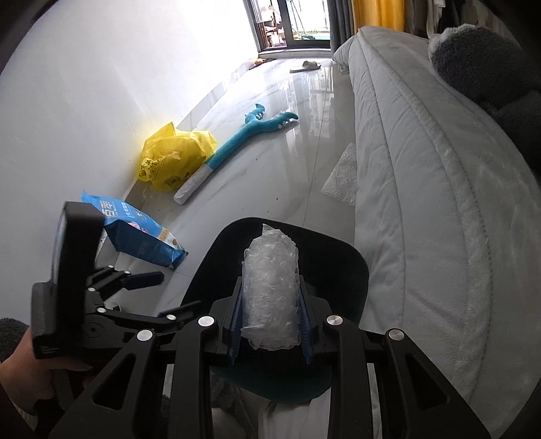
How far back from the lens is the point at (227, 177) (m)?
~0.761 m
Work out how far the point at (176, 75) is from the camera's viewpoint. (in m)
~0.780 m
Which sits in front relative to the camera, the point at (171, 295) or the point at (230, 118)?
the point at (171, 295)
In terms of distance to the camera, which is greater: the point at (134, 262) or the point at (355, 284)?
the point at (134, 262)
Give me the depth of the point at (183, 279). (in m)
~0.592 m
